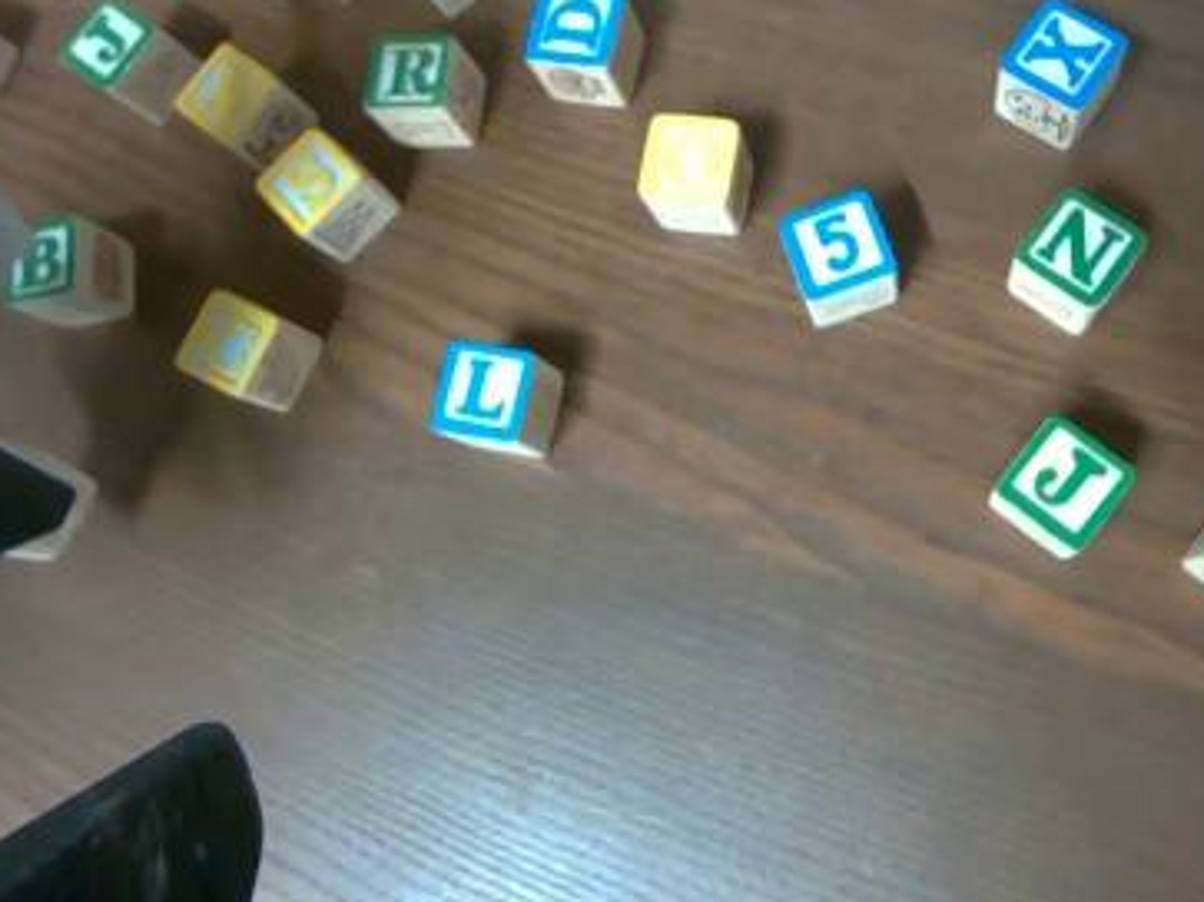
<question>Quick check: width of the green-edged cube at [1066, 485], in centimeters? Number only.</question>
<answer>3.0</answer>
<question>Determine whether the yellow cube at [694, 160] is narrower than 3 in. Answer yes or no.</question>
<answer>yes</answer>
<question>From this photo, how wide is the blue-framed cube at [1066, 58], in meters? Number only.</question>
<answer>0.035</answer>
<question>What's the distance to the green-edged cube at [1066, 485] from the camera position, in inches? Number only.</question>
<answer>12.4</answer>
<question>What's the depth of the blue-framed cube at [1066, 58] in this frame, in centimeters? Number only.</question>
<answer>34.1</answer>
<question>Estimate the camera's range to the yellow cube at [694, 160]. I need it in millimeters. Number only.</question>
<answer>353</answer>
